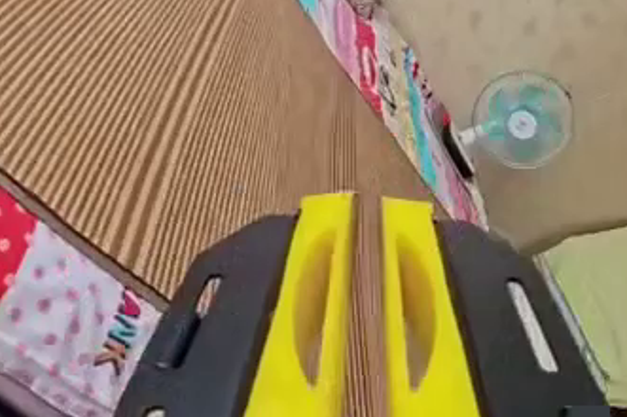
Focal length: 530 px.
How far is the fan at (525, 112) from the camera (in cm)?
212.5
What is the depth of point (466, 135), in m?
2.245
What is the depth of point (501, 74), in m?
2.252
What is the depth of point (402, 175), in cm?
140.3
